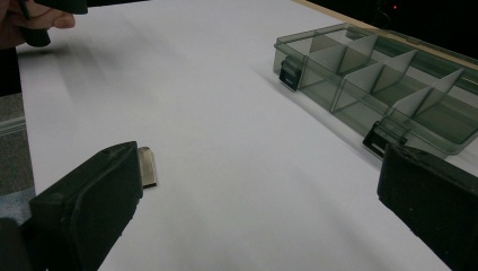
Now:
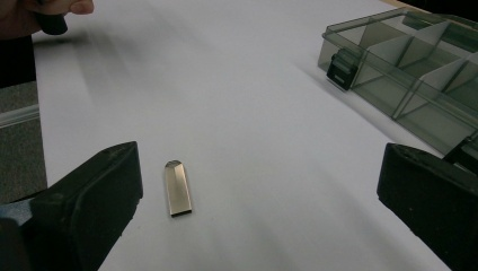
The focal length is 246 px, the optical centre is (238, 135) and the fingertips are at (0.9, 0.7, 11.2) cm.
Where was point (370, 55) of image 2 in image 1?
[309, 61]
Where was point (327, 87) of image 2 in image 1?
[279, 88]
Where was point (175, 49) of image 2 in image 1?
[149, 58]
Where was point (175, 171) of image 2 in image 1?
[144, 154]
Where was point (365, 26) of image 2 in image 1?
[312, 38]
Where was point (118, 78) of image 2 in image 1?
[97, 83]
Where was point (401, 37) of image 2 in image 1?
[336, 46]
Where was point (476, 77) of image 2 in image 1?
[401, 79]
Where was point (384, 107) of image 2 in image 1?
[325, 104]
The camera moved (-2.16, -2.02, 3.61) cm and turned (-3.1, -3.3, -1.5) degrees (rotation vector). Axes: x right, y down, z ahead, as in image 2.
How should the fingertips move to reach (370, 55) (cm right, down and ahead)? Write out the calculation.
Match in image 1: (309, 61)
Lens distortion: small
Corrected for the turn = (309, 61) rotated by (3.1, 3.3, 1.5) degrees = (328, 47)
Shift in x = 328 − 370 = -42 px
Pixels from centre = 328 − 238 = 90 px
Depth = (focal length × move right − pixels from centre × move ahead) ÷ shift = (246 × (-2.16) − 90 × 3.61) ÷ (-42) = (-531.36 − 324.9) ÷ (-42) = -856.26 ÷ (-42) = 20.4 cm
Right of the camera = (x − centre x) × depth ÷ focal length = (370 − 238) × 20.4 ÷ 246 = 10.9 cm
Down from the camera = (y − centre y) × depth ÷ focal length = (55 − 135) × 20.4 ÷ 246 = -6.6 cm
Offset = (right, down, depth) − fingertips = (10.9, -6.6, 20.4) − (0.9, 0.7, 11.2) = (10.0, -7.3, 9.2) cm
Between the fingers? no
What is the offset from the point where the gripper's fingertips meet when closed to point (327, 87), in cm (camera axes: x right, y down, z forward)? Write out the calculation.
Match in image 1: (279, 88)
Lens distortion: small
Corrected for the turn = (279, 88) rotated by (3.1, 3.3, 1.5) degrees = (296, 75)
Shift in x = 296 − 327 = -31 px
Pixels from centre = 296 − 238 = 58 px
Depth = (focal length × move right − pixels from centre × move ahead) ÷ shift = (246 × (-2.16) − 58 × 3.61) ÷ (-31) = (-531.36 − 209.38) ÷ (-31) = -740.74 ÷ (-31) = 23.9 cm
Right of the camera = (x − centre x) × depth ÷ focal length = (327 − 238) × 23.9 ÷ 246 = 8.6 cm
Down from the camera = (y − centre y) × depth ÷ focal length = (87 − 135) × 23.9 ÷ 246 = -4.7 cm
Offset = (right, down, depth) − fingertips = (8.6, -4.7, 23.9) − (0.9, 0.7, 11.2) = (7.7, -5.4, 12.7) cm
Between the fingers? no
